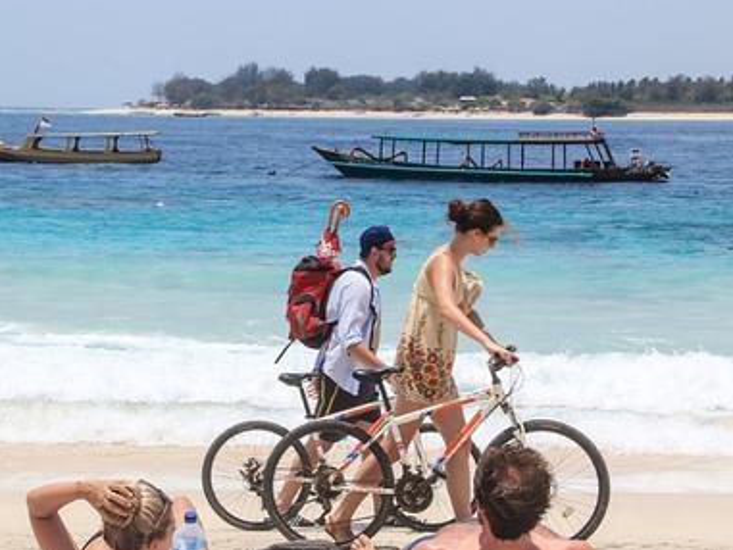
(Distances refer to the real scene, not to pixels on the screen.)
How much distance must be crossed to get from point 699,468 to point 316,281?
5700 mm

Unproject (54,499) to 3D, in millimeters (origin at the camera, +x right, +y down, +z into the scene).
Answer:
(-1057, 760, 10012)

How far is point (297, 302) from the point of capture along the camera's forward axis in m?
14.4

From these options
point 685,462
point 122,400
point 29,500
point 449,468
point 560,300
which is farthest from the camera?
point 560,300

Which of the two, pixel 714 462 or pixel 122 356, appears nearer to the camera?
pixel 714 462

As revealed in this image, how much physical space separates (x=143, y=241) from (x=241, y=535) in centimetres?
3844

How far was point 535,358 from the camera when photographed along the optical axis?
1065 inches

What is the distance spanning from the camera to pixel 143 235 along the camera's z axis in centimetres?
5636

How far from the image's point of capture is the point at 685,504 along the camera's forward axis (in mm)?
17168

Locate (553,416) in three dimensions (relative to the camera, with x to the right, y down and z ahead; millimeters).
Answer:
(1445, 1095, 22876)

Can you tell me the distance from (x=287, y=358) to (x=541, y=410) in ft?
13.5

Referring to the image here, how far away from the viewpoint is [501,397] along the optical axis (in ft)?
44.7

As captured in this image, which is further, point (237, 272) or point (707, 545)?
point (237, 272)

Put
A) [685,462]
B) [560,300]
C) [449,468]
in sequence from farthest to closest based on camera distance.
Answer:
[560,300]
[685,462]
[449,468]

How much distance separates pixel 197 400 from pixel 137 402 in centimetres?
92

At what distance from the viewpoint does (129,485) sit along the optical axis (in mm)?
10247

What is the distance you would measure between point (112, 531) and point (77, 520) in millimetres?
5761

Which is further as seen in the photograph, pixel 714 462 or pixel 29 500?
pixel 714 462

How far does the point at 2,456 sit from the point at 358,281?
6352 mm

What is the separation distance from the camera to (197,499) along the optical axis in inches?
680

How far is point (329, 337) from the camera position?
47.0 ft

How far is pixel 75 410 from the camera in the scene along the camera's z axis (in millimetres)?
22126

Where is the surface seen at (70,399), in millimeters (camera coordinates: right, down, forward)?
(-2416, 1012, 24095)
